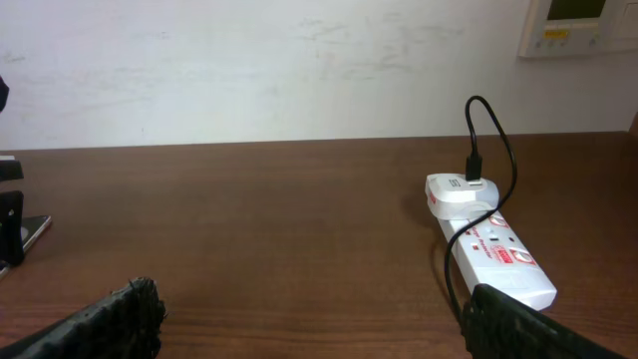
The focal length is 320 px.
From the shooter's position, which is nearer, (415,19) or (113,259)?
(113,259)

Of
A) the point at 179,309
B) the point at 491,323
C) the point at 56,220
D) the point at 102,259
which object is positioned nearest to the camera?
the point at 491,323

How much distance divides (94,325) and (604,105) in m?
0.778

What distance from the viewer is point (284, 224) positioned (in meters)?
0.397

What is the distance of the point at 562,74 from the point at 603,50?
60mm

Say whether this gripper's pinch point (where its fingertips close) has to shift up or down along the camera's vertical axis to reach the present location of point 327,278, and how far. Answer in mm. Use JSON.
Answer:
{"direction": "down", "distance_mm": 64}

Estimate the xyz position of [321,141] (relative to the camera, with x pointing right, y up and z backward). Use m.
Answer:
(0.010, 0.071, -0.622)

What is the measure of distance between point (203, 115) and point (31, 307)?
38.9cm

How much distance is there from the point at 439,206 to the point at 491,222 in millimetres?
57

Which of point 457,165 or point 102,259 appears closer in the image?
point 102,259

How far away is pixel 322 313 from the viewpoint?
11.20 inches

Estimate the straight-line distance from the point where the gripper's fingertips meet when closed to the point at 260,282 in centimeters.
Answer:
24.0

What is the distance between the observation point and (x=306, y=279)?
0.320 m

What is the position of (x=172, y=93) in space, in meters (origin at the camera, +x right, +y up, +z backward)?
(-0.260, 0.155, -0.586)

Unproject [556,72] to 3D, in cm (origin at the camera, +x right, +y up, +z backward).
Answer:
(41.4, 18.2, -55.0)

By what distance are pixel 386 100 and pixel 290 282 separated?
15.39 inches

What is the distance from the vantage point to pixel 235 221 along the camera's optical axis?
1.339 ft

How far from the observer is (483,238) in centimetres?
32.1

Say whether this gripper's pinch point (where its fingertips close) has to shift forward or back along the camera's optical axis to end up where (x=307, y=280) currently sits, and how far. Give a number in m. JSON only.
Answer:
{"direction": "forward", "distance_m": 0.224}

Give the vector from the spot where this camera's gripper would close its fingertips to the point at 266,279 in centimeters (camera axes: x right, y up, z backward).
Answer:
(-4.9, -6.6, -22.7)

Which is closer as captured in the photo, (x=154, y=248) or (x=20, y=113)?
(x=154, y=248)

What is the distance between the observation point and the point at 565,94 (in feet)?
1.865

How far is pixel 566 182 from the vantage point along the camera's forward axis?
45.3 centimetres

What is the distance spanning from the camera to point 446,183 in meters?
0.352

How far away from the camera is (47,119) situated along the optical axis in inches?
24.20

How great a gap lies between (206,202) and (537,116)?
1.952 ft

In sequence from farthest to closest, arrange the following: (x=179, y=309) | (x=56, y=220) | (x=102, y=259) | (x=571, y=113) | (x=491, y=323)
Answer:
(x=571, y=113) > (x=56, y=220) > (x=102, y=259) > (x=179, y=309) > (x=491, y=323)
